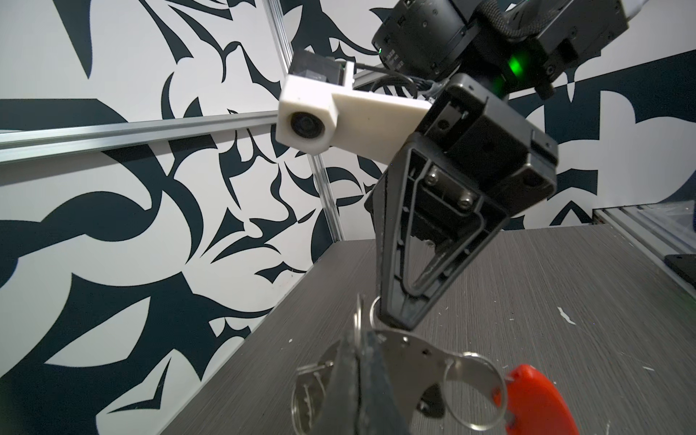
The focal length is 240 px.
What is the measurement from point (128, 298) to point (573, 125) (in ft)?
3.018

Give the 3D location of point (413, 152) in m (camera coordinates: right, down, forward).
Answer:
(0.029, -0.027, 0.125)

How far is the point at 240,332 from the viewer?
0.532 meters

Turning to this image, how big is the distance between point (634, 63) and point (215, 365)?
1.007m

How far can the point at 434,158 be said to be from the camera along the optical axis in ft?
0.417

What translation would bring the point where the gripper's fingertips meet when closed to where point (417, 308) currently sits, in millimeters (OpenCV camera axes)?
(27, -10, 12)

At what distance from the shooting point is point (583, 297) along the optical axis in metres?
0.382

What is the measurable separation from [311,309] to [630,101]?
2.599 feet

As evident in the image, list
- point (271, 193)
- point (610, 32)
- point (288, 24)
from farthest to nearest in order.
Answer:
1. point (288, 24)
2. point (271, 193)
3. point (610, 32)

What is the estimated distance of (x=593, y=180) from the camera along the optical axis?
574 millimetres

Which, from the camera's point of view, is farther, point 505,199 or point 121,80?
point 121,80

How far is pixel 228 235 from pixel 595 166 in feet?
2.795

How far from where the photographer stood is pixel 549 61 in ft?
0.560

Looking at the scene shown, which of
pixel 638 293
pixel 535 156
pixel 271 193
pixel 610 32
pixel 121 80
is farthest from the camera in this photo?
pixel 271 193

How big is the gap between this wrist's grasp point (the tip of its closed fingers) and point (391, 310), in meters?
0.020

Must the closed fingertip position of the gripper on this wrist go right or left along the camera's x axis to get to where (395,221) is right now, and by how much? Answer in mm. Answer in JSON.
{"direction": "right", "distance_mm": 19}

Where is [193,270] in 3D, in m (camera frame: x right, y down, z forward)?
(-0.315, 0.113, 0.467)

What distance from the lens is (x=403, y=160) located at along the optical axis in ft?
0.410

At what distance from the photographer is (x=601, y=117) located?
530mm

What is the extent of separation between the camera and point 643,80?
49.0cm

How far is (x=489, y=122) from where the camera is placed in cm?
11.2

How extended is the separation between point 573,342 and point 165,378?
0.621 meters

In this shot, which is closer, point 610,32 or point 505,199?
point 505,199

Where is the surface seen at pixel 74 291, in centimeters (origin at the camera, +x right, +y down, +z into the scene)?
(-38.5, 10.7, 33.1)

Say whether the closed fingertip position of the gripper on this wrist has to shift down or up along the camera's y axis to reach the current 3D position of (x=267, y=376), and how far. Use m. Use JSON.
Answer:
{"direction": "down", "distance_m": 0.211}

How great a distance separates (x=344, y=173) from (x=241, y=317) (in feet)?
1.612

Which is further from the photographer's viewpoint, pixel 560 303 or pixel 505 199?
pixel 560 303
